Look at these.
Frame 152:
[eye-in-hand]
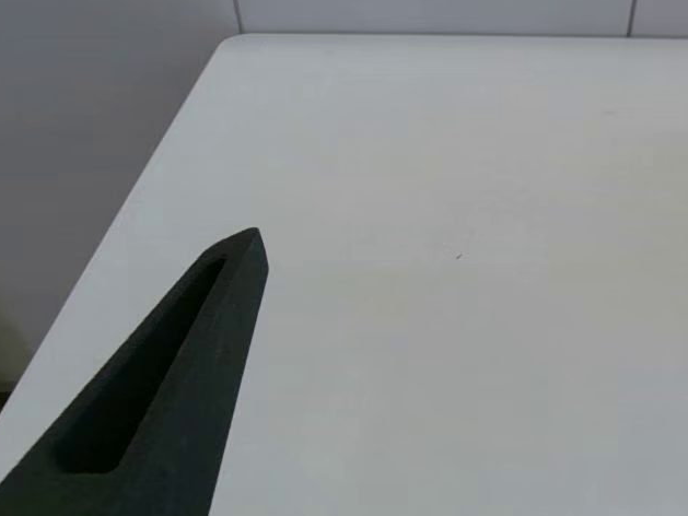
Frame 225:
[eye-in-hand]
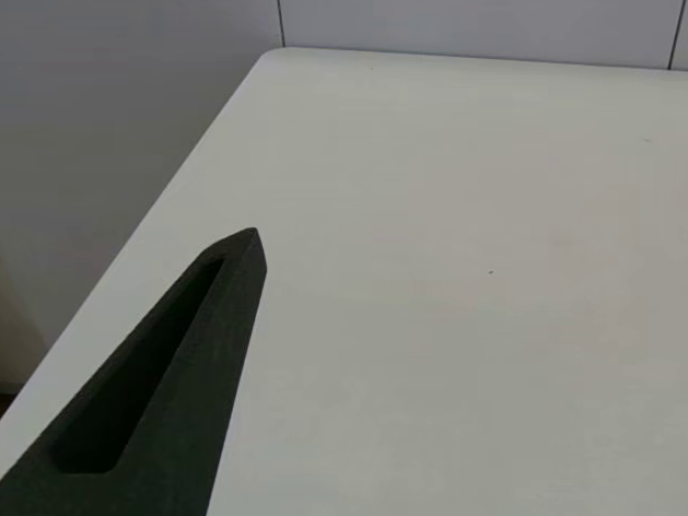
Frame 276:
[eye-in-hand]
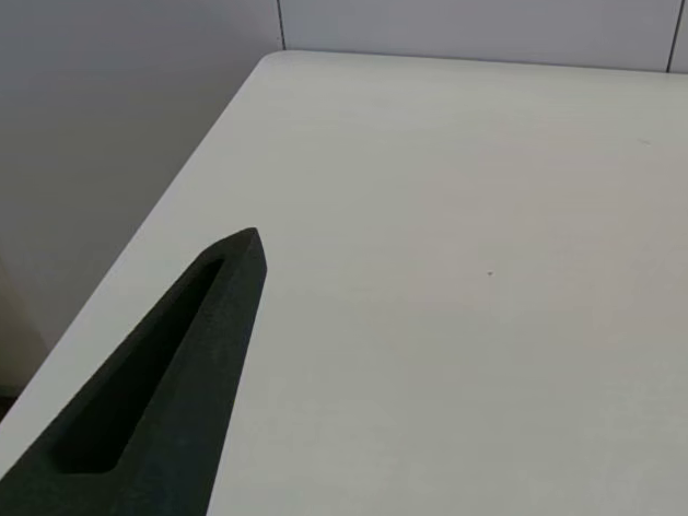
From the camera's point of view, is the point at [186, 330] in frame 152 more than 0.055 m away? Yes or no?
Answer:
Yes.
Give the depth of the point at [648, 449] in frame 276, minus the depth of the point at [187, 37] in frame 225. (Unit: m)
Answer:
-0.44
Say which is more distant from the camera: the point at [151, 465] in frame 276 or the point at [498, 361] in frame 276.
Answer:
point at [498, 361] in frame 276
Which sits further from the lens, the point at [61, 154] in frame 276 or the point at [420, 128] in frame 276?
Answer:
point at [61, 154] in frame 276
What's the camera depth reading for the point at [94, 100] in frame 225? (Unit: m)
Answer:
0.85
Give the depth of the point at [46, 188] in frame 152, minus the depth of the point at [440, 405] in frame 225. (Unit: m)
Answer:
0.57
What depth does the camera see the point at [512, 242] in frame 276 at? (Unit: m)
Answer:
0.47
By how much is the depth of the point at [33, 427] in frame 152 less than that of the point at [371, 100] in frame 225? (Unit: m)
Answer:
0.25
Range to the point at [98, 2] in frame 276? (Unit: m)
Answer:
0.77
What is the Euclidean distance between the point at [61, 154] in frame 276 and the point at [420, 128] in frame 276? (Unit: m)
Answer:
0.49
